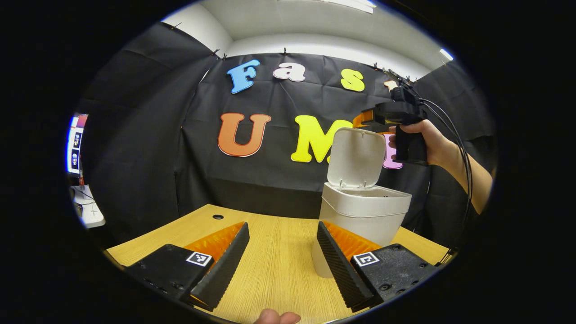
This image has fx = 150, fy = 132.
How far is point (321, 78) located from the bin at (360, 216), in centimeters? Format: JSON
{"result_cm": 95.0}
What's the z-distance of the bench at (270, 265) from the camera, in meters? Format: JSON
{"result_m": 0.304}
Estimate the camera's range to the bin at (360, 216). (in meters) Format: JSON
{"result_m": 0.214}
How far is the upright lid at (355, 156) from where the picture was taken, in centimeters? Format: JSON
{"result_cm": 38.6}
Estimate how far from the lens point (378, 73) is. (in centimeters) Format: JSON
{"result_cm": 76.8}
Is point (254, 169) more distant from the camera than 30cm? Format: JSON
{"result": true}
